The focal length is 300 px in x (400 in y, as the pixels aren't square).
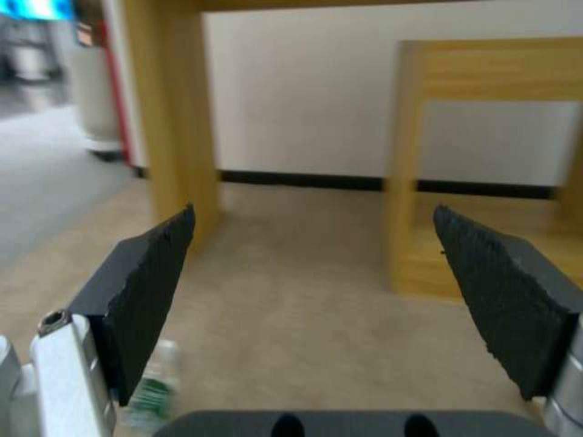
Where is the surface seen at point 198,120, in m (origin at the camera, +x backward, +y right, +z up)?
(-0.974, -0.311, 0.236)

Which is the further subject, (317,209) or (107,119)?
(107,119)

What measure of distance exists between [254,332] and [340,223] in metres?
0.525

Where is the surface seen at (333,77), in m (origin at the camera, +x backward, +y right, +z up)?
(-1.222, 0.167, 0.428)

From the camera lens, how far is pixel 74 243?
103.3 centimetres

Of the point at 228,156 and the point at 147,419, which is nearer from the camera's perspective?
the point at 147,419

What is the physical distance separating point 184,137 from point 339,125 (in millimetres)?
661

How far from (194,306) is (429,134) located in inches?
40.10

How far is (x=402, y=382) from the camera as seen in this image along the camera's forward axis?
23.48 inches

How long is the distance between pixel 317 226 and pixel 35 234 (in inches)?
41.37

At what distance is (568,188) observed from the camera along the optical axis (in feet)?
3.016

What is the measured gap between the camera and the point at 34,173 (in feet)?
5.267

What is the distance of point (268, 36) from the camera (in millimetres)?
1220

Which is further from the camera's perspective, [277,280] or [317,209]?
[317,209]

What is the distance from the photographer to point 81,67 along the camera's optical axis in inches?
61.70

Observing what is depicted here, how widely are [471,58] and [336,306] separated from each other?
1.700ft

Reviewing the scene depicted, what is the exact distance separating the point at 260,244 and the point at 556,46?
0.826 meters

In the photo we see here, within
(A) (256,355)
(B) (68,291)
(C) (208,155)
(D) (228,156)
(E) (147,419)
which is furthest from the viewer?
(D) (228,156)

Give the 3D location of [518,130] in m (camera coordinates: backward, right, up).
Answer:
(-1.142, 0.876, 0.247)

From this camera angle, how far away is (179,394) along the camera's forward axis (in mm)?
584

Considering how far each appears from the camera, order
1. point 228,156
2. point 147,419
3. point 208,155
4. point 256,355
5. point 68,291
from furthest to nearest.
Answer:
point 228,156 > point 208,155 > point 68,291 > point 256,355 > point 147,419

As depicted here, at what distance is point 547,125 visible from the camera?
111.8 cm

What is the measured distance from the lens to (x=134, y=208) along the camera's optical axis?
1.246m
